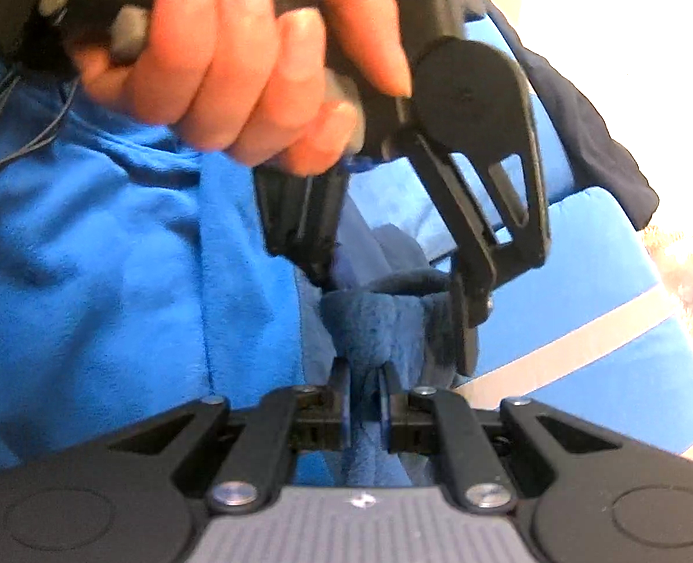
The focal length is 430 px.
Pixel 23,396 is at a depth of 16.3 centimetres.
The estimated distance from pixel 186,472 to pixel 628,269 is 55.2 centimetres.
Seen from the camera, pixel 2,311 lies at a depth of 17.2 centimetres.
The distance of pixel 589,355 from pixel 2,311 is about 54.8 centimetres.
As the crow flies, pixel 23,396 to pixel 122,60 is 17.3 centimetres.
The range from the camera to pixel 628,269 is 46.1 centimetres.
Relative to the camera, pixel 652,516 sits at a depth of 4.3 centimetres.
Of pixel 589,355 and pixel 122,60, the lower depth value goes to pixel 122,60.
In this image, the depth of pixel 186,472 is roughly 6.4 centimetres.
